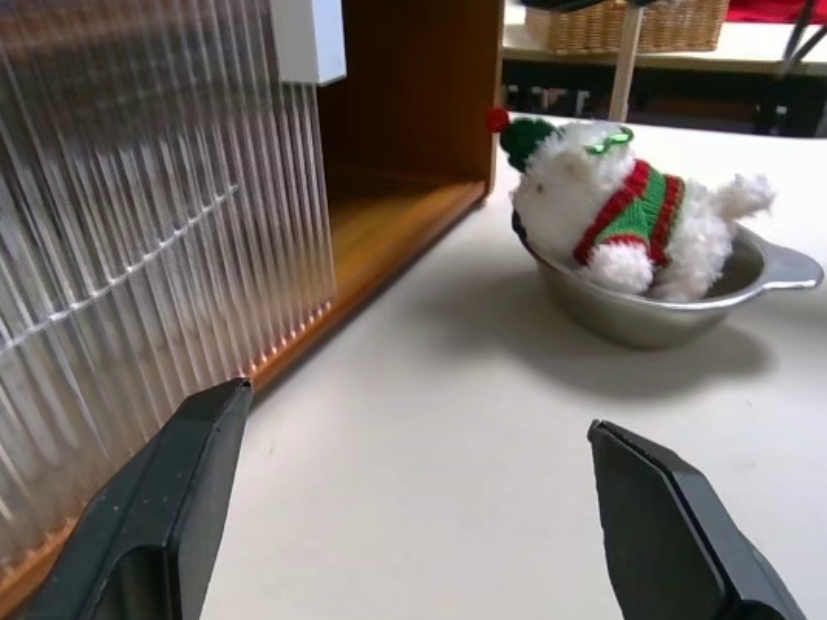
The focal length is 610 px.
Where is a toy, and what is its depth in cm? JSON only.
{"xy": [640, 231], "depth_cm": 29.2}
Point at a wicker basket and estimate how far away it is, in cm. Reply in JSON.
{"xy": [688, 23], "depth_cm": 80.0}
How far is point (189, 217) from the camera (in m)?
0.22
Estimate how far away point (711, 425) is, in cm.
26.4
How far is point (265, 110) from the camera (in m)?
0.23
